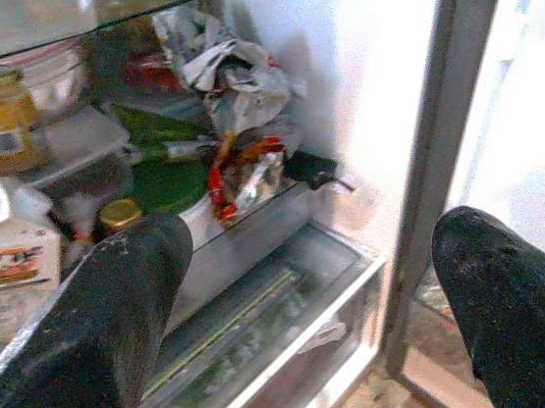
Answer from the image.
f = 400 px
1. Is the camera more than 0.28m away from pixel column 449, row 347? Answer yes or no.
Yes.
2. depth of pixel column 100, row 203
~41.2cm.
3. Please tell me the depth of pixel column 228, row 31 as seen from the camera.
~49.0cm.
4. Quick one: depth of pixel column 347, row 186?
~50.7cm.
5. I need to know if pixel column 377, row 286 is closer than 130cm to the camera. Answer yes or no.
Yes.
